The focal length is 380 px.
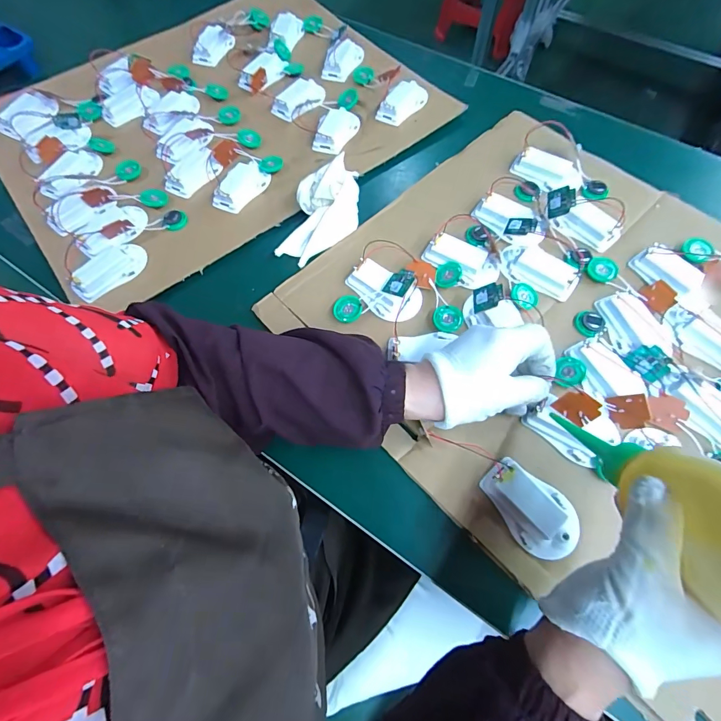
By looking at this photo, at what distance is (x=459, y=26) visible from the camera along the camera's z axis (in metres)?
1.698

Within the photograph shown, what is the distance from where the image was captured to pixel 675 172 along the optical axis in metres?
0.500

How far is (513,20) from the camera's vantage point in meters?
1.532

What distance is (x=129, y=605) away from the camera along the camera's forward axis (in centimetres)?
14.8

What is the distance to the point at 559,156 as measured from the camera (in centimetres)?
44.8

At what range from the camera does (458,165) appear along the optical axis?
0.493m

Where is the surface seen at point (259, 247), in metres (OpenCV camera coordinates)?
(-0.112, -0.126, 0.428)

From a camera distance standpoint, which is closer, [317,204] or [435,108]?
[317,204]

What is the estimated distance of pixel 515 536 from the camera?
1.008 ft

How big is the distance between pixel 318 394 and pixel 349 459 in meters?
0.085

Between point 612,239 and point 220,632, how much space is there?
481 millimetres

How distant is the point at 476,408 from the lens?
0.958 ft

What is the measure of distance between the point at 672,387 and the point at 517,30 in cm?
173.9

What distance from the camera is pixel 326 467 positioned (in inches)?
13.28

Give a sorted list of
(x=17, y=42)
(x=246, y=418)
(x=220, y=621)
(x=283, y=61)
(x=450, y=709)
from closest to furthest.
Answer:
(x=220, y=621) < (x=450, y=709) < (x=246, y=418) < (x=283, y=61) < (x=17, y=42)

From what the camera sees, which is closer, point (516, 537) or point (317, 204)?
point (516, 537)

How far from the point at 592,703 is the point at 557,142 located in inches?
20.09

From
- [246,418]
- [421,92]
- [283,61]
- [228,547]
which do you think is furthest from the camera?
[283,61]

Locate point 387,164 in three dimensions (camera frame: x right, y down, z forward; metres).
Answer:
(0.034, -0.243, 0.477)

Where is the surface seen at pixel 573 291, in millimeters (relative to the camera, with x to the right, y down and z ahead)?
(216, -71, 391)

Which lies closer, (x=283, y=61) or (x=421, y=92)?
(x=421, y=92)

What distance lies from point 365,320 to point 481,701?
0.297 meters

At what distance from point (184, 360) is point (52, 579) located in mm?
161
